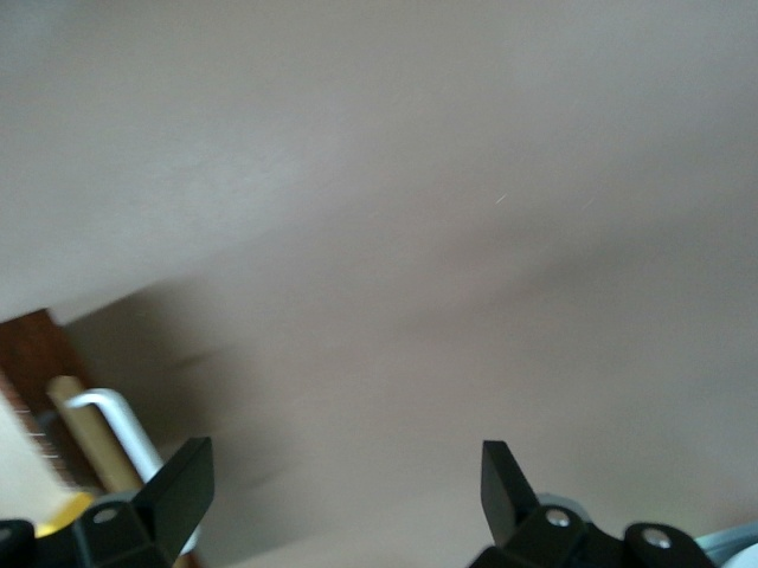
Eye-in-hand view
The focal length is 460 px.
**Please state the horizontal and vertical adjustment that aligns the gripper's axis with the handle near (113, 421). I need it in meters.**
Left by 0.210 m, down by 0.077 m

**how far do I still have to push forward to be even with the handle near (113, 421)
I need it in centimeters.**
20.7 cm

